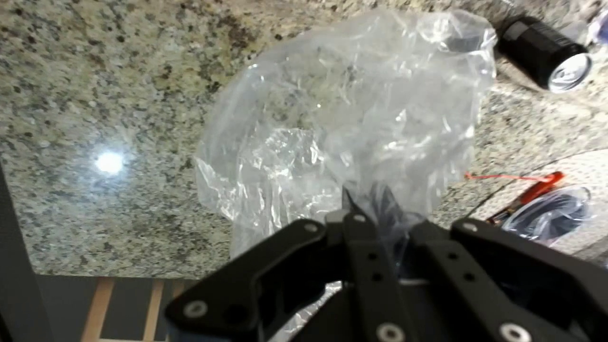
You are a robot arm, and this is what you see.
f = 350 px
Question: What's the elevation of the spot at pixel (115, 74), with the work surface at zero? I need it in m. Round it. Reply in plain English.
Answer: It's 0.00 m up.

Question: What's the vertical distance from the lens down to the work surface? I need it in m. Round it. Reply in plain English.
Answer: The camera is at 0.36 m.

